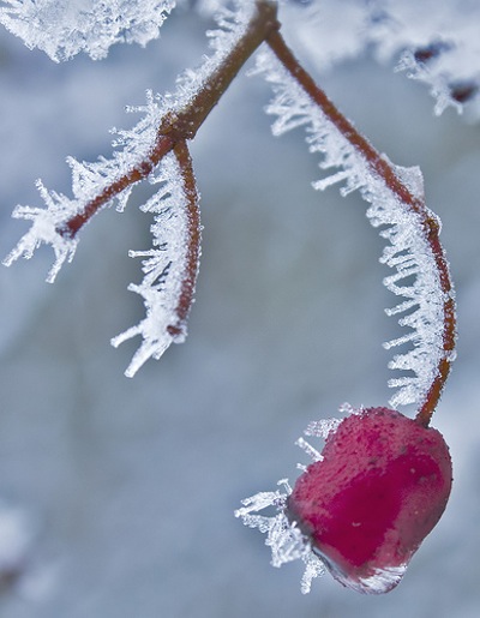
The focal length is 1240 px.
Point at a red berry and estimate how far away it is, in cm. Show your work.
Location: (373, 497)
Opposite edges: (337, 579), (407, 418)
Apparent size = √((407 - 337)² + (579 - 418)²) = 176 px
Actual size ≈ 1.0 cm
Depth = focal length × actual size / apparent size = 1240 × 1.0 / 176 = 7.0 cm
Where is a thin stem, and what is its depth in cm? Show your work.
Location: (407, 199)
Opposite edges: (277, 34), (439, 397)
Apparent size = √((439 - 277)² + (397 - 34)²) = 398 px
Actual size ≈ 2.2 cm
Depth = focal length × actual size / apparent size = 1240 × 2.2 / 398 = 6.9 cm
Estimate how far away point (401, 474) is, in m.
0.07
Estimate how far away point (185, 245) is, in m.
0.07
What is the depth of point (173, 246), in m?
0.07
